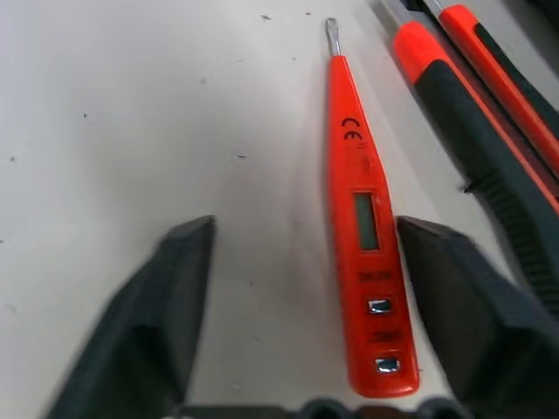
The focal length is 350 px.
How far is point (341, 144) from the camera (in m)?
0.104
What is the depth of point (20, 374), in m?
0.082
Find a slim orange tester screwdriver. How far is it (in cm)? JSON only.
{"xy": [363, 236], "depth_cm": 9.4}
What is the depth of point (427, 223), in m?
0.096
